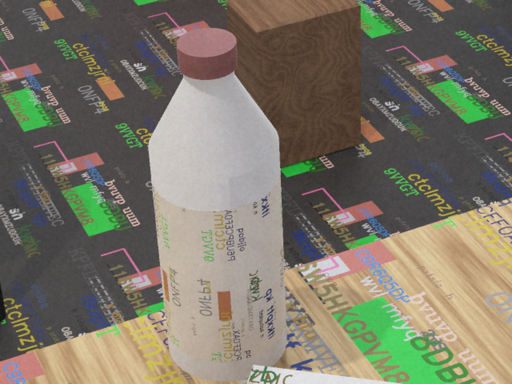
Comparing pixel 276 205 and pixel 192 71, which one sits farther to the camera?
pixel 276 205

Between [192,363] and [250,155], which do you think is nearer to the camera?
[250,155]

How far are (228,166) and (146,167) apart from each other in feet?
4.60

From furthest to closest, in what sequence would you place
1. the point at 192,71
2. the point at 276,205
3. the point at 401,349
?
1. the point at 401,349
2. the point at 276,205
3. the point at 192,71

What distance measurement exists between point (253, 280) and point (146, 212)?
126.8 cm

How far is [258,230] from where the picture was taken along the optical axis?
751mm

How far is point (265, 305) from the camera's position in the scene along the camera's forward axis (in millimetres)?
782

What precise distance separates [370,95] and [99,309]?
2.078ft

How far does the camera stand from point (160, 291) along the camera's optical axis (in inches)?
73.95

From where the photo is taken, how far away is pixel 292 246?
1.95 metres

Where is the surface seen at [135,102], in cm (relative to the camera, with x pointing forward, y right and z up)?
(227.0, -19.1, 14.1)

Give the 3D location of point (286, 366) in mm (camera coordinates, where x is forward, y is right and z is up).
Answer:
(810, 17, -98)

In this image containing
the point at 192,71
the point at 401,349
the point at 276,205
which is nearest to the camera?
the point at 192,71

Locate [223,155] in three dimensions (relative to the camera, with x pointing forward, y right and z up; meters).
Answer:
(0.722, -0.016, 0.018)

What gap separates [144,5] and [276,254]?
181.6cm

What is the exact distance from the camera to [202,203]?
2.402ft

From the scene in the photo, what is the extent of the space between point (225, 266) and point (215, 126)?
80 mm

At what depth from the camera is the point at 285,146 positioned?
81.85 inches

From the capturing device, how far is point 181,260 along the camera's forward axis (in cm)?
76.0

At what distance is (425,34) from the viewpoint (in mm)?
2410

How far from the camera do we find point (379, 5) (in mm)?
2503

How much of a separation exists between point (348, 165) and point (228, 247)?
4.470 ft
